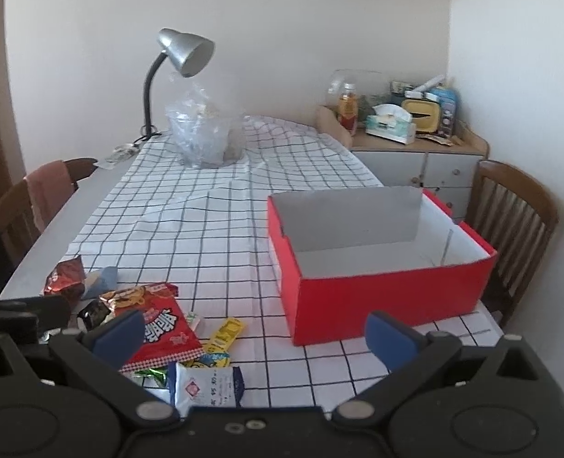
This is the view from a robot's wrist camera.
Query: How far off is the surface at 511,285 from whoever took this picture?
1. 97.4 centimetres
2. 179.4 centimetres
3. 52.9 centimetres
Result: 1.
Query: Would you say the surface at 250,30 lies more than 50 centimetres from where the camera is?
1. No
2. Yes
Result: 2.
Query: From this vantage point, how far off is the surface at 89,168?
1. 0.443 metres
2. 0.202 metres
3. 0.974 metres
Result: 3.
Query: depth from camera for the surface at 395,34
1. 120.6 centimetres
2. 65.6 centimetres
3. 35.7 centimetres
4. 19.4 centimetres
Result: 1.
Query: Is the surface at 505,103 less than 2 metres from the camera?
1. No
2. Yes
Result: 2.
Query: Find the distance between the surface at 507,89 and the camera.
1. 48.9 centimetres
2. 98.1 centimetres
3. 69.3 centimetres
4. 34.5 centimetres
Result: 2.
